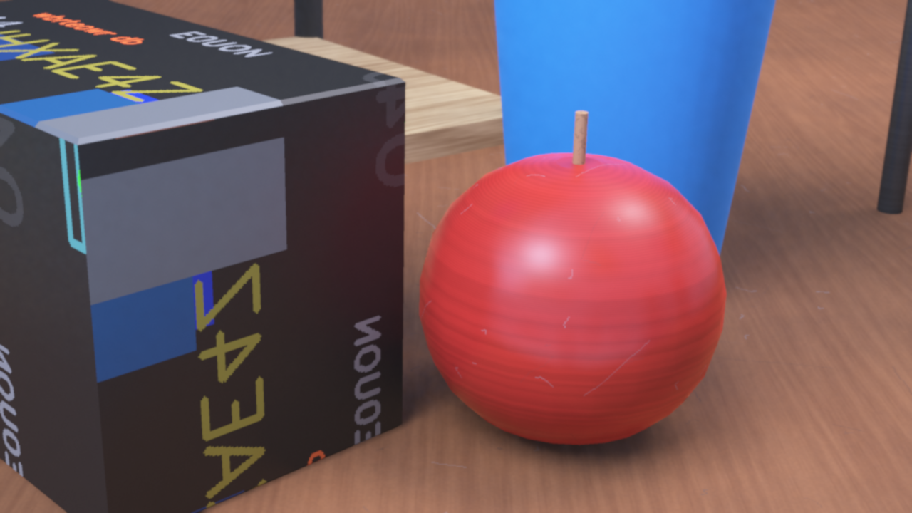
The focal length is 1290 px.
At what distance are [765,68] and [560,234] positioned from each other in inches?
15.72

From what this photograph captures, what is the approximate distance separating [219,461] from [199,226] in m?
0.05

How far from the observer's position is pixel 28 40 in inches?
10.41

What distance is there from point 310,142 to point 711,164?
120 millimetres

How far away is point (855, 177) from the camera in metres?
0.44

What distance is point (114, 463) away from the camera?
218 mm

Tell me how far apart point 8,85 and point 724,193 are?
17.4cm

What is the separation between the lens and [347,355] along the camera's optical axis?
9.83 inches

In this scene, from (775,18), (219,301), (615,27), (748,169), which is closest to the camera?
(219,301)

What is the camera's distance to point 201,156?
0.699 feet

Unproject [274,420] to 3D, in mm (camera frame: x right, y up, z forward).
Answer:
(-34, -31, 241)

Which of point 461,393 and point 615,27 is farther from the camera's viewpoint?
point 615,27

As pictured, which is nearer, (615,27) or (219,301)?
(219,301)

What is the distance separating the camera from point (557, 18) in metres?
0.29

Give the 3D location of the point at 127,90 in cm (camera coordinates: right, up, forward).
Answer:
(-5.8, 2.9, 22.7)

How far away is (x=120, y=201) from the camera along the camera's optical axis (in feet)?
0.67

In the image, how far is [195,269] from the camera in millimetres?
219

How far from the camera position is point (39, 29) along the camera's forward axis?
0.28 m

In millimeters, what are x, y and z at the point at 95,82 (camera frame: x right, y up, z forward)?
(-65, 31, 231)

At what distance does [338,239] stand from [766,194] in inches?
8.65

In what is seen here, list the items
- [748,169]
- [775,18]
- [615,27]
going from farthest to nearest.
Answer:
1. [775,18]
2. [748,169]
3. [615,27]

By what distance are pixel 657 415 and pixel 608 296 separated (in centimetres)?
3.1

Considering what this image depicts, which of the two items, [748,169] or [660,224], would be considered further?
[748,169]
